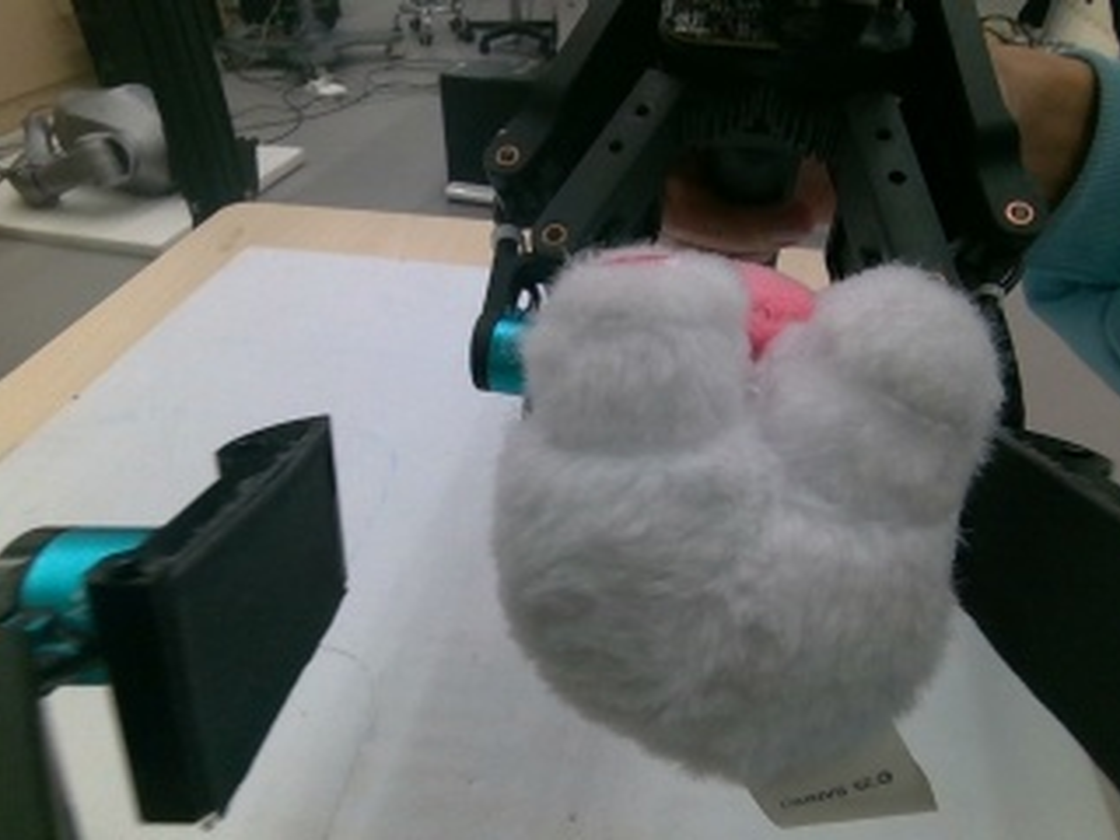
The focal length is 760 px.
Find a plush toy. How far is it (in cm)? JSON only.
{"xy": [747, 442], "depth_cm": 5.7}
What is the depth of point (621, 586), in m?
0.057
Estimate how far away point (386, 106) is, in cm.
285.6
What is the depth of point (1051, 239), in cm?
23.9
